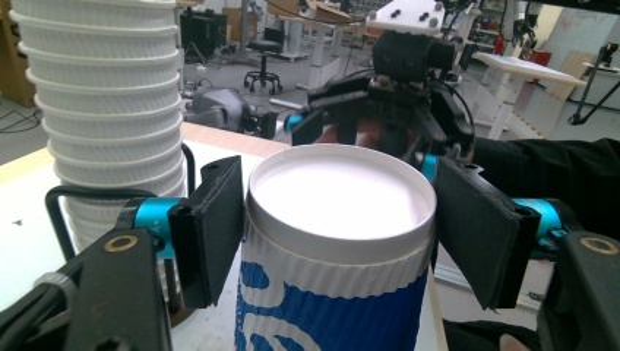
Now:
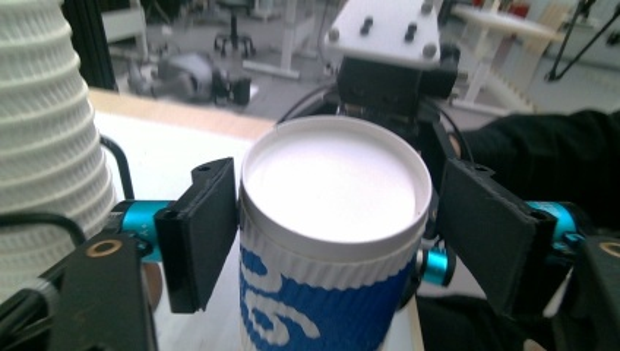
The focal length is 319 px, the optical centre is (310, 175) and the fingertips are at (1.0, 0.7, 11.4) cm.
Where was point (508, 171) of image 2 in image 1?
[518, 181]
